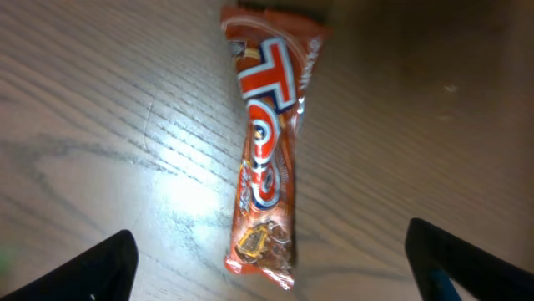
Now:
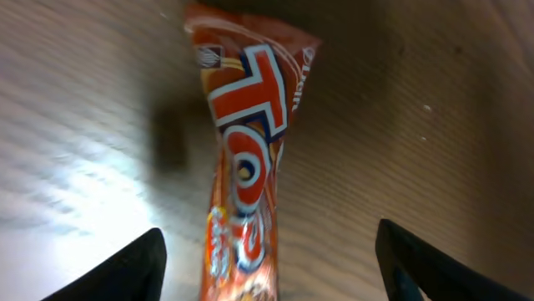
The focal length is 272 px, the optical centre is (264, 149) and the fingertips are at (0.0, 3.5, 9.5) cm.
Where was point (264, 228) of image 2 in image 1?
[280, 180]
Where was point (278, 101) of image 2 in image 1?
[286, 82]
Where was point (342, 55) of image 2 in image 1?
[358, 38]
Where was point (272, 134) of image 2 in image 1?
[281, 107]
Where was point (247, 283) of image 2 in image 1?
[262, 217]
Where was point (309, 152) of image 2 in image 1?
[325, 123]
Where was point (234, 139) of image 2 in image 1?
[252, 109]
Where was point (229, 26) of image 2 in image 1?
[252, 23]
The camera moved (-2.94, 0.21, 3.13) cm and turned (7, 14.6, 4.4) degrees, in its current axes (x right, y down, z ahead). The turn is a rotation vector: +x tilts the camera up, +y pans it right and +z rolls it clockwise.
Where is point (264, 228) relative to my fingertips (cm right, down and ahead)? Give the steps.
Same point in image 1: (280, 180)
Lens distortion: small
Corrected for the turn = (280, 180) rotated by (-7, -14.6, -4.4) degrees = (213, 217)
Shift in x = 213 - 264 = -51 px
Pixels from centre = 213 - 264 = -51 px
Depth = (focal length × move right - pixels from centre × move ahead) / shift = (272 × (-2.94) - (-51) × 3.13) / (-51) = (-799.68 - (-159.63)) / (-51) = -640.05 / (-51) = 12.5 cm
Right of the camera = (x - centre x) × depth / focal length = (264 - 264) × 12.5 / 272 = 0.0 cm
Down from the camera = (y - centre y) × depth / focal length = (228 - 149) × 12.5 / 272 = 3.6 cm
Offset = (right, down, depth) - fingertips = (0.0, 3.6, 12.5) - (0.0, 3.5, 9.5) = (0.0, 0.1, 3.0) cm
Would the fingertips close on that exact spot? no
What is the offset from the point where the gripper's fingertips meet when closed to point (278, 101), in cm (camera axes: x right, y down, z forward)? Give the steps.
Same point in image 1: (286, 82)
Lens distortion: small
Corrected for the turn = (286, 82) rotated by (-7, -14.6, -4.4) degrees = (212, 117)
Shift in x = 212 - 278 = -66 px
Pixels from centre = 212 - 264 = -52 px
Depth = (focal length × move right - pixels from centre × move ahead) / shift = (272 × (-2.94) - (-52) × 3.13) / (-66) = (-799.68 - (-162.76)) / (-66) = -636.92 / (-66) = 9.7 cm
Right of the camera = (x - centre x) × depth / focal length = (278 - 264) × 9.7 / 272 = 0.5 cm
Down from the camera = (y - centre y) × depth / focal length = (101 - 149) × 9.7 / 272 = -1.7 cm
Offset = (right, down, depth) - fingertips = (0.5, -1.7, 9.7) - (0.0, 3.5, 9.5) = (0.5, -5.2, 0.2) cm
Would the fingertips close on that exact spot? no
